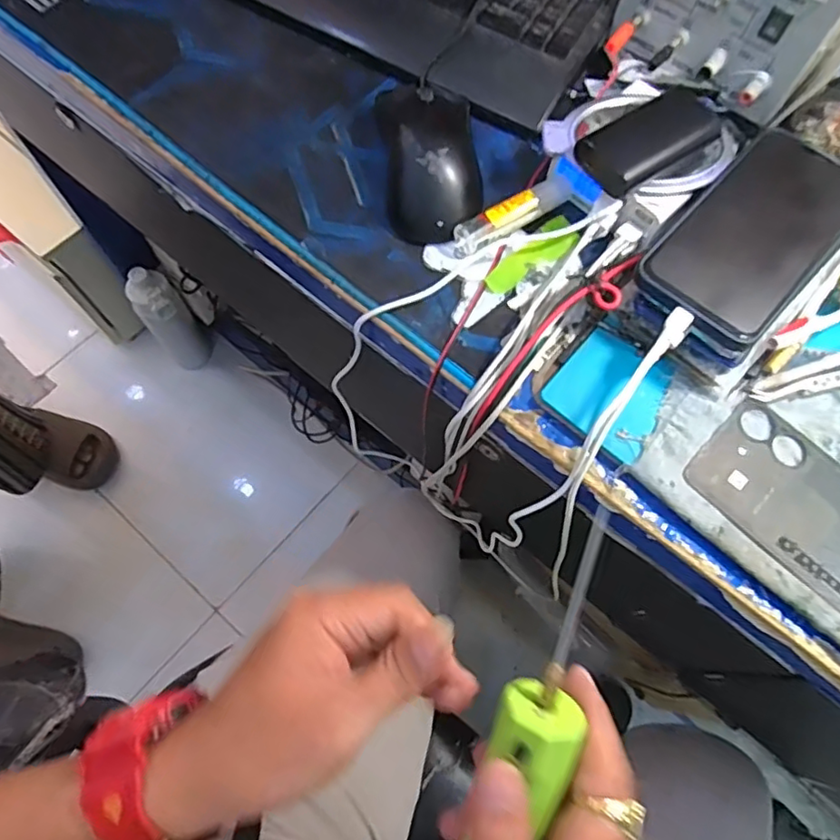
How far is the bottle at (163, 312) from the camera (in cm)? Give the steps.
Edges: (131, 268), (204, 366)
Actual span: about 22.6 cm
Apparent span = sqrt((204 - 131)^2 + (366 - 268)^2) = 122 px
Focal length: about 590 px
Depth = focal length * actual span / apparent span = 590 * 22.6 / 122 = 109.3 cm
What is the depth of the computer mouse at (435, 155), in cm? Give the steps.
Edges: (420, 86), (440, 243)
Actual span: about 10.9 cm
Apparent span = sqrt((440 - 420)^2 + (243 - 86)^2) = 158 px
Depth = focal length * actual span / apparent span = 590 * 10.9 / 158 = 40.7 cm
